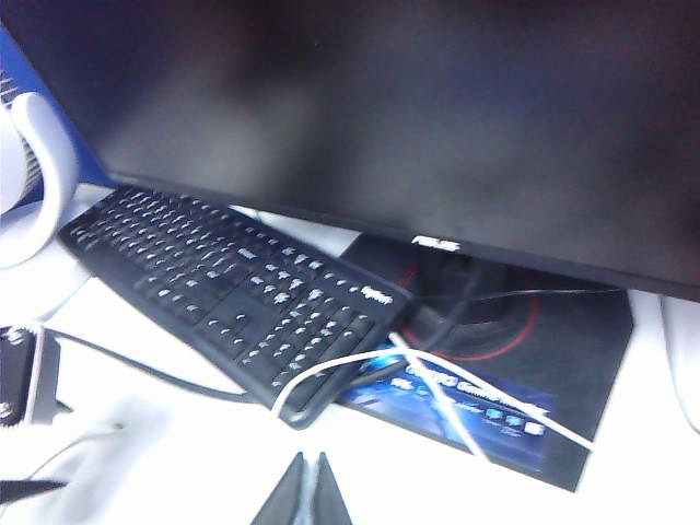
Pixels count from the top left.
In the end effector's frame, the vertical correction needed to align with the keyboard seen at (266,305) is 19.1 cm down.
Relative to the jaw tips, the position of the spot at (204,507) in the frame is lower.
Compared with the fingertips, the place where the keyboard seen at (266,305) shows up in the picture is higher.
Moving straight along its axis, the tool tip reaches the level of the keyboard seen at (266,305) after 30.2 cm.
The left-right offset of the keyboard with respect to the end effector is 8.0 cm to the left.
